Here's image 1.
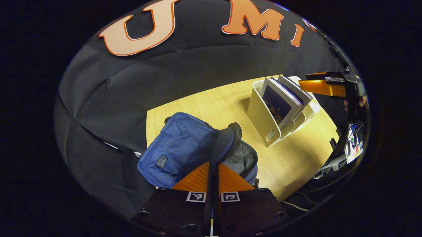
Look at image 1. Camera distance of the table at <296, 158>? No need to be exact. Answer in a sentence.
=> It's about 14 inches away.
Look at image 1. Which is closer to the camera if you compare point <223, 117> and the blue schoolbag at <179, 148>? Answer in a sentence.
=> The nearer one is the blue schoolbag at <179, 148>.
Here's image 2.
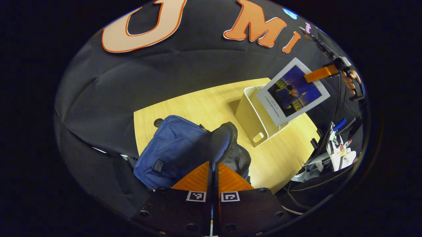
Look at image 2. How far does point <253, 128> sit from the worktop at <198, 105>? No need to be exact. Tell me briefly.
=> ~13 inches
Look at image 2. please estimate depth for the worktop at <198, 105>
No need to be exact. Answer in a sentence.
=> It's roughly 24 inches from the lens.
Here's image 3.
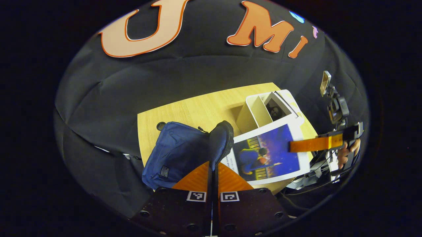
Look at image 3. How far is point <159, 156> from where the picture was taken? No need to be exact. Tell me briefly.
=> 14 inches.
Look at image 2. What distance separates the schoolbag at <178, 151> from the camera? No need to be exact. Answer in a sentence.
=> The schoolbag at <178, 151> sits about 14 inches away.
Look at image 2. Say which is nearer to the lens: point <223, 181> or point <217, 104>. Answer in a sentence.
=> The nearer one is point <223, 181>.
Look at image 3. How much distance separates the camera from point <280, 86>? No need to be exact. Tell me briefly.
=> 39 inches.
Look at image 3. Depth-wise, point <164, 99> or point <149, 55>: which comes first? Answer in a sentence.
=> I'd say point <149, 55>.
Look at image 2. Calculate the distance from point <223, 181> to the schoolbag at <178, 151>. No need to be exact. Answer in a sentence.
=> It comes to 12 inches.
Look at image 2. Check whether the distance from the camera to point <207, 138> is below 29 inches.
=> Yes
